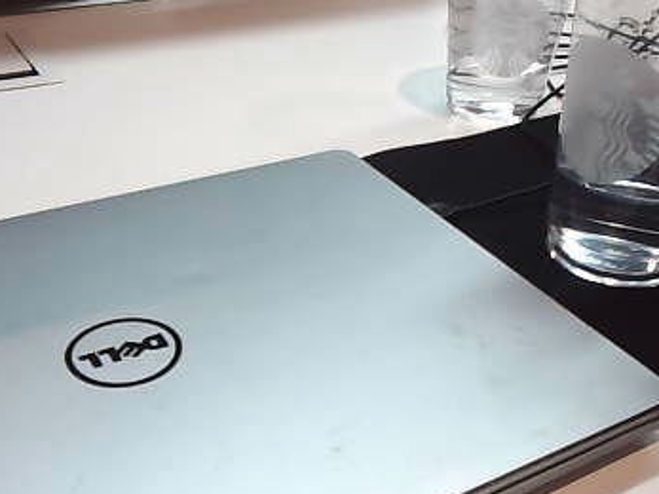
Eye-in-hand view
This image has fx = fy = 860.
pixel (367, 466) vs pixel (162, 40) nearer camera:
pixel (367, 466)
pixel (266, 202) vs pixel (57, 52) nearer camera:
pixel (266, 202)
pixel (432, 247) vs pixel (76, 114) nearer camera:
pixel (432, 247)
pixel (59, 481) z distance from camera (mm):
257
